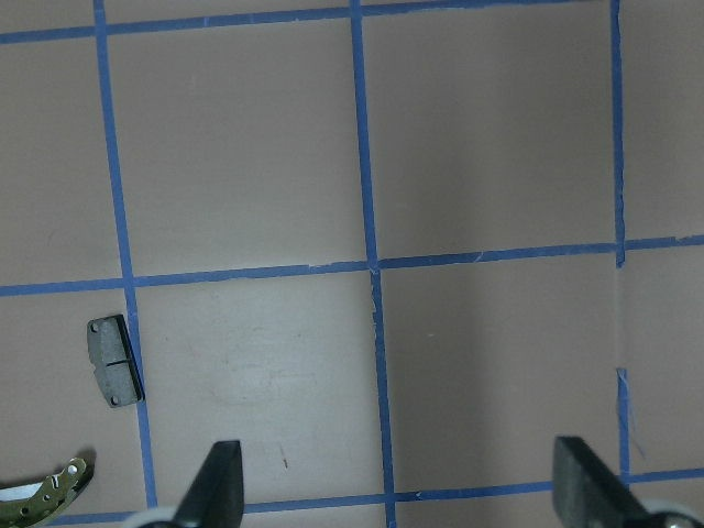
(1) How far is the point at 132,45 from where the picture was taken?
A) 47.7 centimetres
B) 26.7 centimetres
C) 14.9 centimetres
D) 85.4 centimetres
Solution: A
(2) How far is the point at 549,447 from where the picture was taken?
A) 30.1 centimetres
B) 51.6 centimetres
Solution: B
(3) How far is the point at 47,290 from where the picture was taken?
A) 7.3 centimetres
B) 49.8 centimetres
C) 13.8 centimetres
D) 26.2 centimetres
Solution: B
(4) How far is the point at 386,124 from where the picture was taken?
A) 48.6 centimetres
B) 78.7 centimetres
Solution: A
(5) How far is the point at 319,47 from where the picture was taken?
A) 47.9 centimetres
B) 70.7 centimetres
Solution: A
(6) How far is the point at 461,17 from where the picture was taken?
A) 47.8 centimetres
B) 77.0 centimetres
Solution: A
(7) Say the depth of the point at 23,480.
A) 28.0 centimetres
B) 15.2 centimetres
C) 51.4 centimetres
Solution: C
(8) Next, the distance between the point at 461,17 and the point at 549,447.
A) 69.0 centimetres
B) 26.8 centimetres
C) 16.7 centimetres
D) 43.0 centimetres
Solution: D
